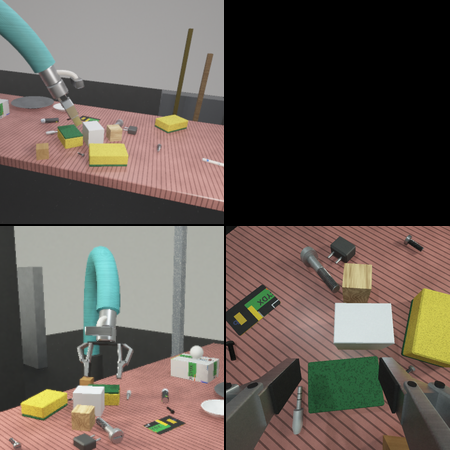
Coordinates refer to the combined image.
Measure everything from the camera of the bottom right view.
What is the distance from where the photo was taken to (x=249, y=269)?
0.24 meters

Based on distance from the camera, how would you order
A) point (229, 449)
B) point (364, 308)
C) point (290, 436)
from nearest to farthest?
point (229, 449), point (364, 308), point (290, 436)

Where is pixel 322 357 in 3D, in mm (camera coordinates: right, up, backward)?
(-24, -31, -184)

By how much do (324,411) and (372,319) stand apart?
0.12 metres

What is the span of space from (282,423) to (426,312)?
0.840ft

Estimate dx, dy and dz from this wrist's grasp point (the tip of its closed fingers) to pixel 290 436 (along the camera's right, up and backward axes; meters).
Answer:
(-0.066, -0.106, -0.058)

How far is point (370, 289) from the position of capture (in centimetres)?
15.8

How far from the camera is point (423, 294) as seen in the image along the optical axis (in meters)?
0.15

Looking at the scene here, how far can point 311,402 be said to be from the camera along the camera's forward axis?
0.440 feet

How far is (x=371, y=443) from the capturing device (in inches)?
5.91

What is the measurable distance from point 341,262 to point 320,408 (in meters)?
0.25

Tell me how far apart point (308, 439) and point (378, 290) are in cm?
25.8

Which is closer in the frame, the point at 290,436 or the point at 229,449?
the point at 229,449

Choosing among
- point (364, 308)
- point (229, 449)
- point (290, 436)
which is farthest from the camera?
point (290, 436)

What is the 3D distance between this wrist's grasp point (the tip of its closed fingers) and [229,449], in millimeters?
73

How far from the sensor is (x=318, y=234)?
0.24 m

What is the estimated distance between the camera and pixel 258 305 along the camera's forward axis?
0.21 meters

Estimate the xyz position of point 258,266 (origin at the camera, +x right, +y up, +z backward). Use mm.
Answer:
(-149, 137, -236)

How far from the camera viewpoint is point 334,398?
0.13m

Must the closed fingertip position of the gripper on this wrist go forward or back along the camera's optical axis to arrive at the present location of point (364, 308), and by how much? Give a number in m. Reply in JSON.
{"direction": "forward", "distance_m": 0.027}

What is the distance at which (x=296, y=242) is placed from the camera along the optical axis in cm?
24.3

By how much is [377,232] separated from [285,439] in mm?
400

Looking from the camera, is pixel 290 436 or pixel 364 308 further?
pixel 290 436

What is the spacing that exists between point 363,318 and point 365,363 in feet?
0.18

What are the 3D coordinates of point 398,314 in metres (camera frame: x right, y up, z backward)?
(0.107, 0.041, -0.187)
